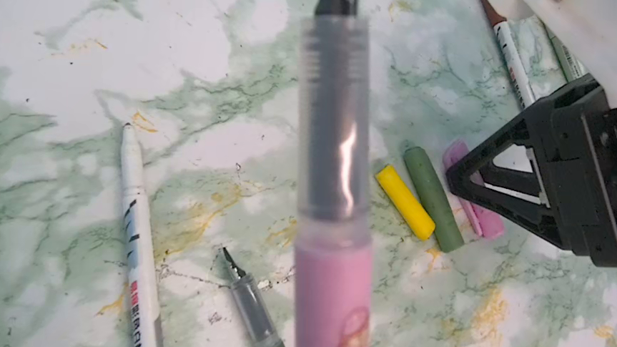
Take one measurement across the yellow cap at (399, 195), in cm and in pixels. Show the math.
True size ≈ 4.2 cm
Opposite edges: (381, 170), (430, 236)
Size in pixels = √((430 − 381)² + (236 − 170)²) = 82 px
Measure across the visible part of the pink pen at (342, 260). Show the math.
True size ≈ 1.1 cm
Opposite edges: (294, 260), (372, 260)
Size in pixels = 372 − 294 = 78 px
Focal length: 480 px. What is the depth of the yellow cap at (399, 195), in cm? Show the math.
Distance = focal length × true size ÷ size in pixels = 480 × 4.2 ÷ 82 = 24.6 cm
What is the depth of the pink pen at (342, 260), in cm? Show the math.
Distance = focal length × true size ÷ size in pixels = 480 × 1.1 ÷ 78 = 6.8 cm
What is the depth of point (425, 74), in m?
0.31
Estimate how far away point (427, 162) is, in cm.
27.3
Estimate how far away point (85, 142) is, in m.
0.20
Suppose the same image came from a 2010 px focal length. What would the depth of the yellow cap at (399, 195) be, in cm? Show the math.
Distance = focal length × true size ÷ size in pixels = 2010 × 4.2 ÷ 82 = 103.0 cm
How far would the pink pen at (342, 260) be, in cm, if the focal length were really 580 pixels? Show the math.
Distance = focal length × true size ÷ size in pixels = 580 × 1.1 ÷ 78 = 8.2 cm
